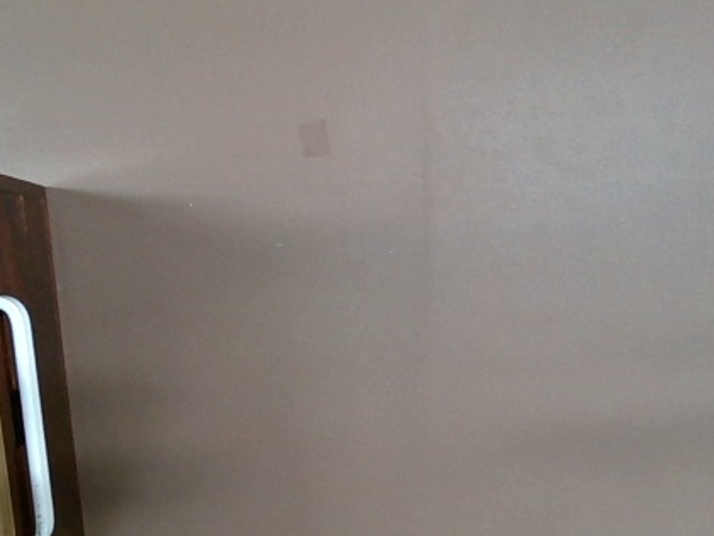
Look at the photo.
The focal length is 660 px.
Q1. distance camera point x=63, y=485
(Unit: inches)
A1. 20.0 in

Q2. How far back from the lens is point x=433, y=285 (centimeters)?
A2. 57.5 cm

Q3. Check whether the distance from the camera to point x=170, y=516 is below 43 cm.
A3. nope

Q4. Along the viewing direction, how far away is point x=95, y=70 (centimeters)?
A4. 53.7 cm

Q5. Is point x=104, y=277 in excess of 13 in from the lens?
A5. yep

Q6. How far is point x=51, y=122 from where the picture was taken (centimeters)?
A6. 53.5 cm

